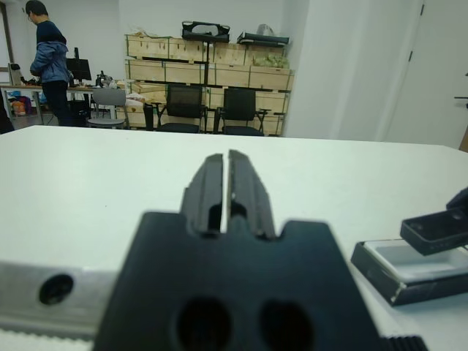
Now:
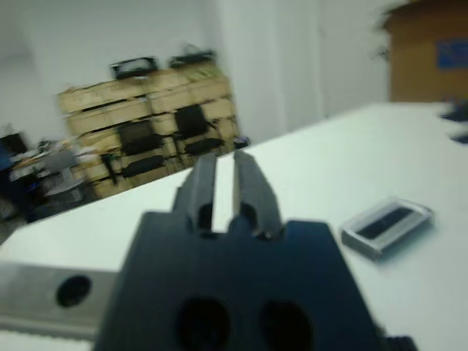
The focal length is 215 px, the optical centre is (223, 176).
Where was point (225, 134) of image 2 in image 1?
[267, 128]
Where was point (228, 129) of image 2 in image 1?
[272, 124]
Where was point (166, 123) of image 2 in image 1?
[215, 97]
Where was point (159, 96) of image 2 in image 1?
[218, 69]
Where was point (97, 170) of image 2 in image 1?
[137, 118]
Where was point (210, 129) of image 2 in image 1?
[255, 118]
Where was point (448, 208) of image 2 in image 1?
out of view
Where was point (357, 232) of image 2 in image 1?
[375, 248]
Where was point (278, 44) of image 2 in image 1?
[360, 55]
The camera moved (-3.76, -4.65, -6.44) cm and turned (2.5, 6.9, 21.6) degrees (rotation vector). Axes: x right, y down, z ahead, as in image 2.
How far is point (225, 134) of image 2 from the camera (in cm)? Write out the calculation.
In image 1: (267, 128)
Lens distortion: small
With the camera's turn undone = (267, 128) rotated by (-2.5, -6.9, -21.6) degrees = (222, 130)
Shift in y = 130 - 134 = -4 px, too small to triangulate
Depth by eye: about 366.9 cm
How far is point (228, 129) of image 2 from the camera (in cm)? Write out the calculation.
In image 1: (272, 124)
Lens distortion: small
With the camera's turn undone = (272, 124) rotated by (-2.5, -6.9, -21.6) degrees = (225, 125)
Shift in y = 125 - 129 = -4 px, too small to triangulate
Depth by eye: about 363.9 cm
